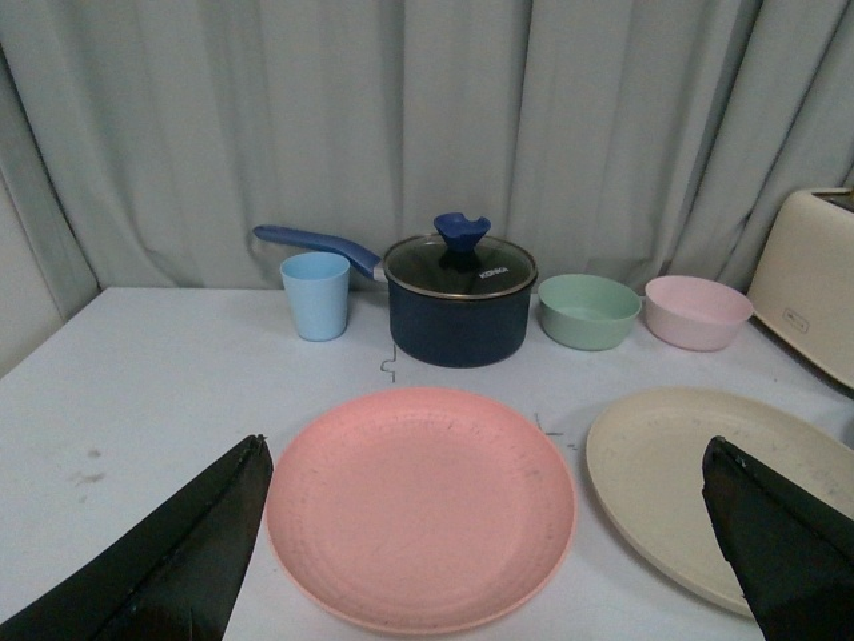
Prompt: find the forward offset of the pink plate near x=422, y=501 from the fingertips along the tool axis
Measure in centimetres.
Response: 21.5 centimetres.

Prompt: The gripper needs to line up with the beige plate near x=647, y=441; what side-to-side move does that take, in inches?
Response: 7.3 inches to the right, approximately.

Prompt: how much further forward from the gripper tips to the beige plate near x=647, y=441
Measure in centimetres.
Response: Looks like 27.6 centimetres.

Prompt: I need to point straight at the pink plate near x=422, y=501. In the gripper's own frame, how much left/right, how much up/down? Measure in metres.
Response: Aligning the claw with the pink plate near x=422, y=501 in the tool frame takes 0.012 metres to the left and 0.255 metres down.

